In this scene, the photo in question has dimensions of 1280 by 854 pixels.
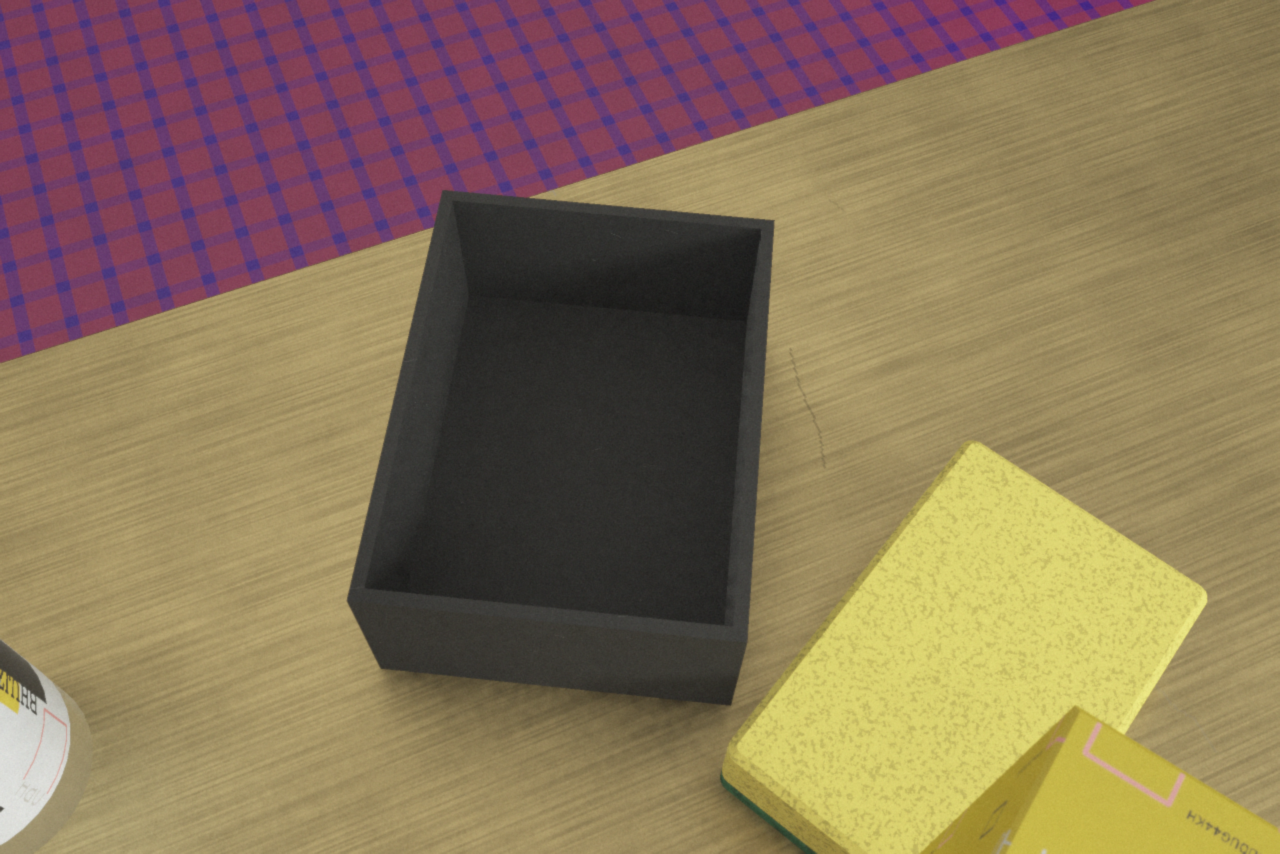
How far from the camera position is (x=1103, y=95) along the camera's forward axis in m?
0.429

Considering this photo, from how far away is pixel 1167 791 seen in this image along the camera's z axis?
153mm

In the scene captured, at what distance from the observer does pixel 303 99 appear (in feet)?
5.482

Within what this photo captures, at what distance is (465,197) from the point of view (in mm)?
343

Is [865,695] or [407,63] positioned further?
[407,63]

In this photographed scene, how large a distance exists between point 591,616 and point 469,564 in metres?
0.064

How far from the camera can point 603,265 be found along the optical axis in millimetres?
361

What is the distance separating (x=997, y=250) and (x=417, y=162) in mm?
1319

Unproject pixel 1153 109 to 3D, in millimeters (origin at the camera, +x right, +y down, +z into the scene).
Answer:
(174, -107, 427)

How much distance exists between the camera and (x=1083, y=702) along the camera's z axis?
29.5cm

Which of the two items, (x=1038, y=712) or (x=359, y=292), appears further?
(x=359, y=292)

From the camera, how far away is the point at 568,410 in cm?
36.1

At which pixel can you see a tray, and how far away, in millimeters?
(573, 451), 355 millimeters

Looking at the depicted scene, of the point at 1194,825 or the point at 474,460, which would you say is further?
the point at 474,460

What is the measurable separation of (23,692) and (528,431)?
0.470ft

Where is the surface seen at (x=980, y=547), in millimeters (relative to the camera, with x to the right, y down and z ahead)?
(85, 30, 314)

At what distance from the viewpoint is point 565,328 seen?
0.375m

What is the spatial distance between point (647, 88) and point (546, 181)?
208 millimetres
